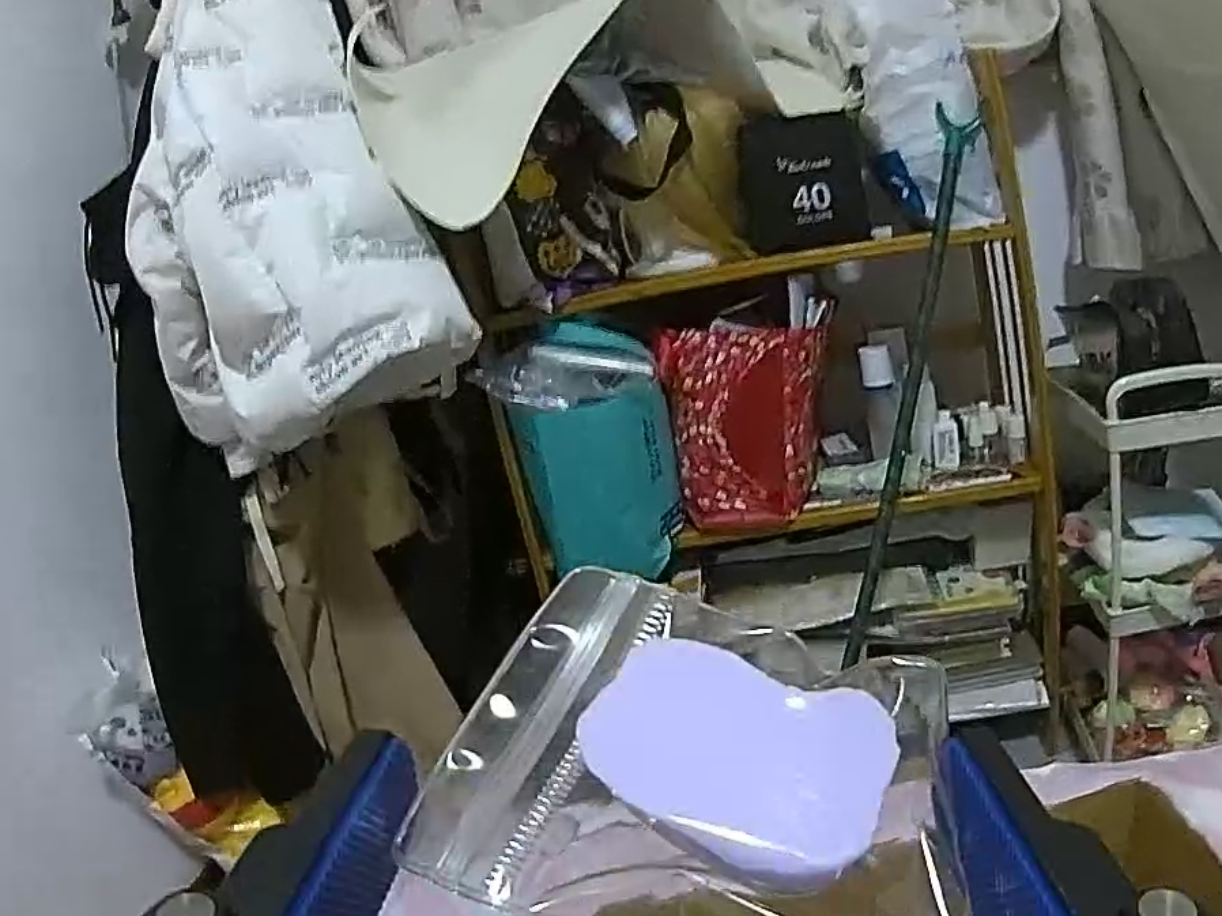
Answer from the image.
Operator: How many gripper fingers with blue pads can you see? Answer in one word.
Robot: Two
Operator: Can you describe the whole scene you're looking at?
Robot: I'm looking at a cluttered room with a full set of shelves, clothes hanging on the left and a white cart on the right. Close to my gripper is a see-through zip pouch with a smooth lilac object, above a pink cloth and some cardboard. A teal bag and a red patterned bag sit on the shelves.
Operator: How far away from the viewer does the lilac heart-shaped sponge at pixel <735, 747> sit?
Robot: 10.8 centimeters
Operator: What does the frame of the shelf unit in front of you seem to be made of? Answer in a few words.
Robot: Wood or bamboo
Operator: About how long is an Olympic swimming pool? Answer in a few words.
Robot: 50 metres
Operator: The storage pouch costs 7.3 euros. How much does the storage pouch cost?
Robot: The storage pouch costs 7.3 euros.
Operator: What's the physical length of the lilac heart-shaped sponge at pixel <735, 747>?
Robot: 4.3 centimeters
